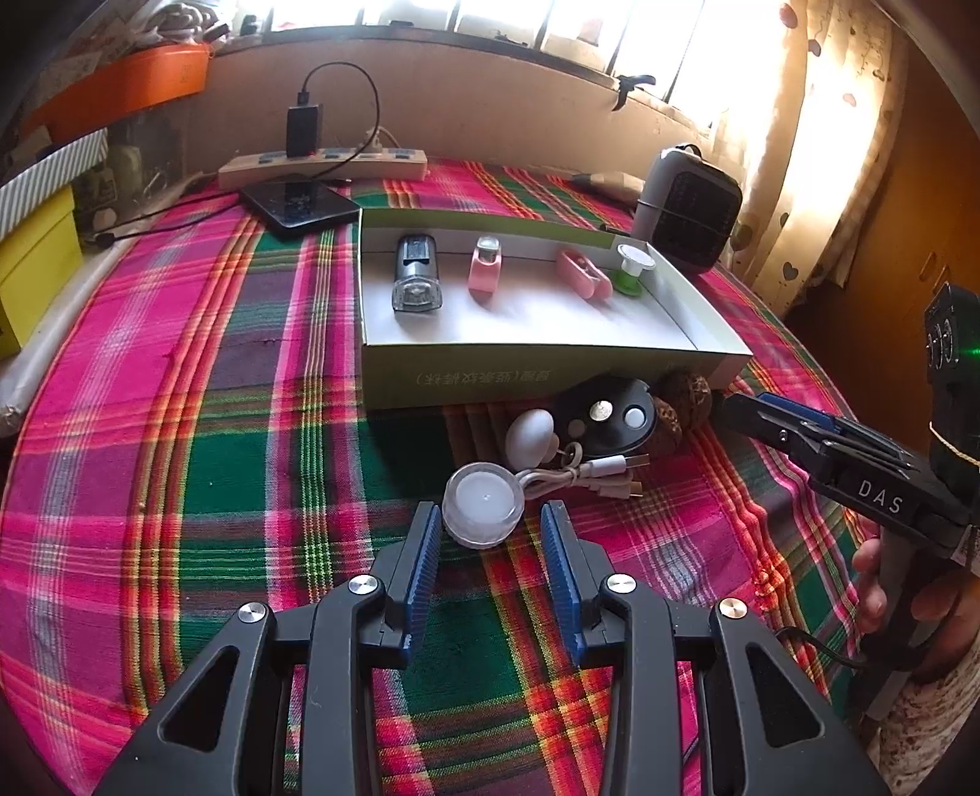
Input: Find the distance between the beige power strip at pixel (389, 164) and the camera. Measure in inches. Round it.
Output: Around 14 in.
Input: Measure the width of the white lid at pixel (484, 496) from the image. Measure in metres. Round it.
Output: Around 0.03 m.
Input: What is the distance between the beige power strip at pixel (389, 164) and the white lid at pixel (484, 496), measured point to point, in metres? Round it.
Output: Around 0.40 m.
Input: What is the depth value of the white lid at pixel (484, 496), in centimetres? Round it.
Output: Around 12 cm.
